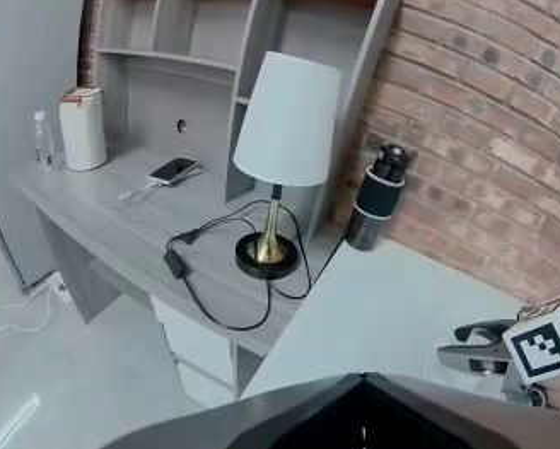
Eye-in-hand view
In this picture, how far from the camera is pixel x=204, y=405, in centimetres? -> 81.4 centimetres
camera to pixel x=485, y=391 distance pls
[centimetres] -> 29.5 centimetres
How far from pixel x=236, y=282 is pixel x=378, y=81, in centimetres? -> 53.7 centimetres
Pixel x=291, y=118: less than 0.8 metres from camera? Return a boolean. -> true
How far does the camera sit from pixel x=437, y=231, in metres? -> 0.589 metres
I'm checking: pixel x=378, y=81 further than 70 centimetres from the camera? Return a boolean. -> false
